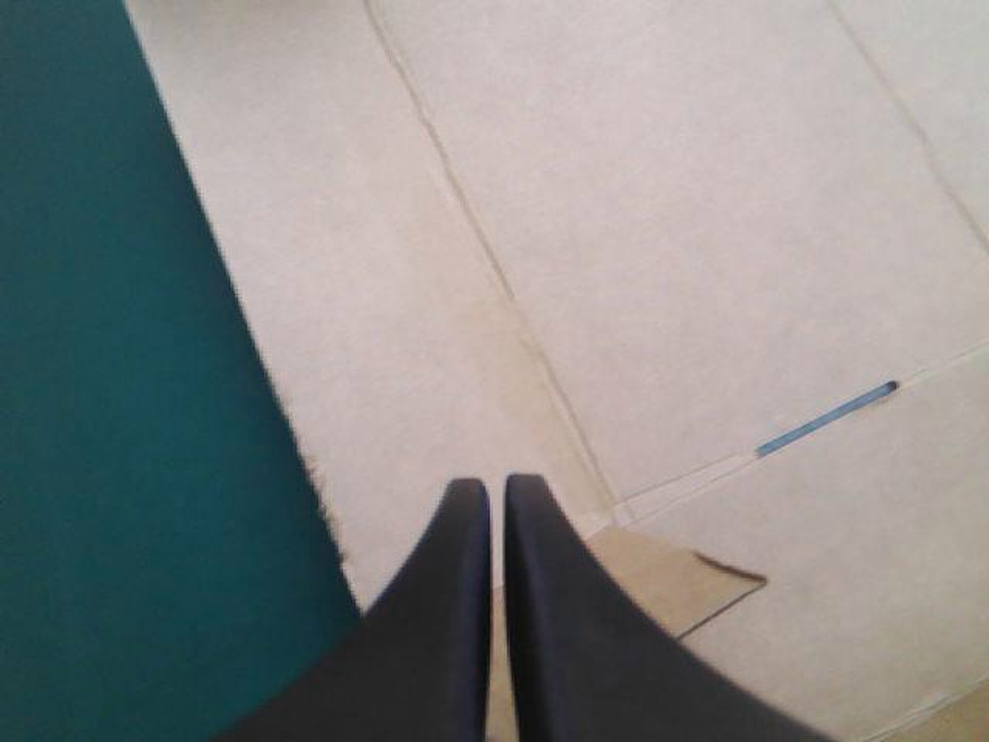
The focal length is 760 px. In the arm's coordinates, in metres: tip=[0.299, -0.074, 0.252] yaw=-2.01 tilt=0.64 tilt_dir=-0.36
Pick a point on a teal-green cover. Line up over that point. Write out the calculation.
Teal-green cover: pixel (173, 583)
Spot straight below the gripper: (522, 539)
Error right in the image: about -0.134 m
Error up in the image: about -0.012 m
Image right, in the arm's axes = (cos(yaw), sin(yaw)) = (cos(-2.01), sin(-2.01)) = (-0.425, -0.905)
Image up, in the arm's axes = (-sin(yaw), cos(yaw)) = (0.905, -0.425)
Move = error right * image right + error up * image up = -0.134 * (-0.425, -0.905) + (-0.012) * (0.905, -0.425) = (0.046, 0.126) m
Goal = tip + move = (0.299, -0.074) + (0.046, 0.126) = (0.345, 0.052) m
Length of the move = sqrt(0.046^2 + 0.126^2) = 0.134 m
Lined up to begin with (within 0.02 m)? 0.134 >= 0.02, so no
